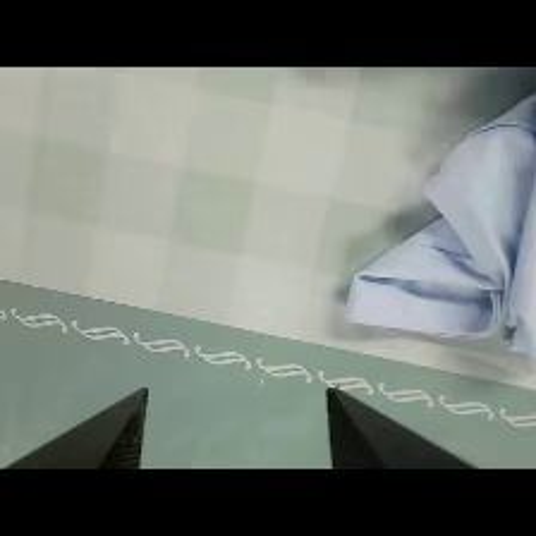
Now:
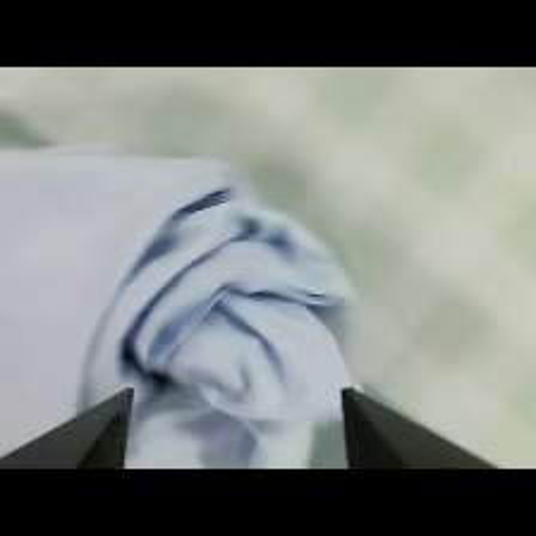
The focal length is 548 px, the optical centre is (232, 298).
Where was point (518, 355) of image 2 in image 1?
[171, 189]
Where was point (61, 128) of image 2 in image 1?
out of view
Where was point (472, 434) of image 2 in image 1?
[168, 295]
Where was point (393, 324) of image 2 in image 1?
[23, 210]
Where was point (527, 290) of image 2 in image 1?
[144, 109]
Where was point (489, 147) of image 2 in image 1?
out of view
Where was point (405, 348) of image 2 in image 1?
[50, 231]
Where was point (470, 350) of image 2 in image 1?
[119, 205]
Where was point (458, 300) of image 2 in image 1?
[76, 153]
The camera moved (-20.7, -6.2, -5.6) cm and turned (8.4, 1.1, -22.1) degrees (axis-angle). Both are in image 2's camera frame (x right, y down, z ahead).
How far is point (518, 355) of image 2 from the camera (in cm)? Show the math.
In image 1: (171, 189)
Lens distortion: small
Corrected for the turn = (171, 189) rotated by (-8.4, -1.1, 22.1) degrees = (191, 252)
Parallax in x = 191 - 518 = -327 px
Pixels from centre = 191 - 232 = -41 px
Depth = (focal length * move right - pixels from centre * move ahead) / parallax = (548 * (-20.7) - (-41) * (-5.6)) / (-327) = (-11343.6 - 229.6) / (-327) = -11573.2 / (-327) = 35.4 cm
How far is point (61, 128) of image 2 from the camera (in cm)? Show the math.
In image 1: out of view, so can't triangulate
Estimated depth ~ 36.5 cm
